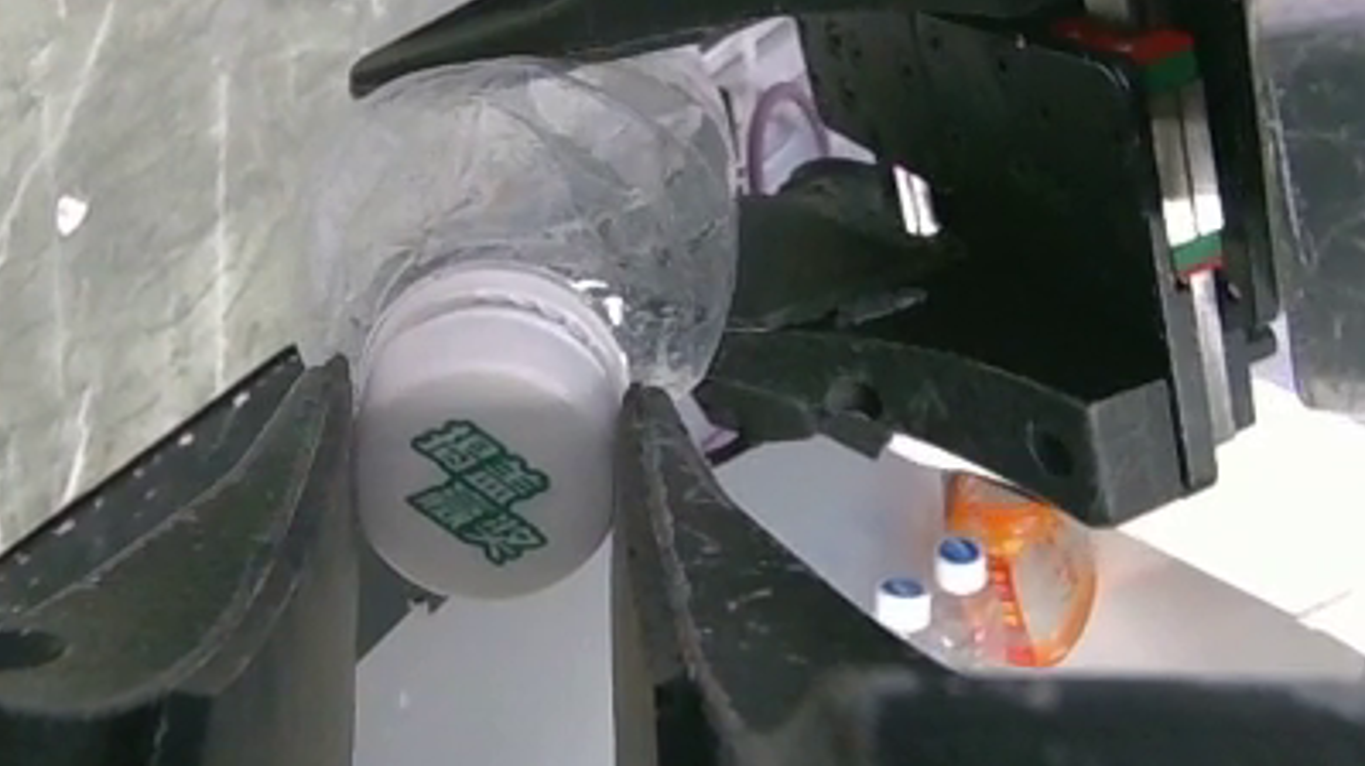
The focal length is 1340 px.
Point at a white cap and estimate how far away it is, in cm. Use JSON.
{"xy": [490, 374], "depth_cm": 13.6}
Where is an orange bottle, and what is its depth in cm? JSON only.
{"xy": [1038, 552], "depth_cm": 85.4}
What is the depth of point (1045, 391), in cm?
16.8
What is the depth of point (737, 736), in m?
0.066
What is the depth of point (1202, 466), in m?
0.168
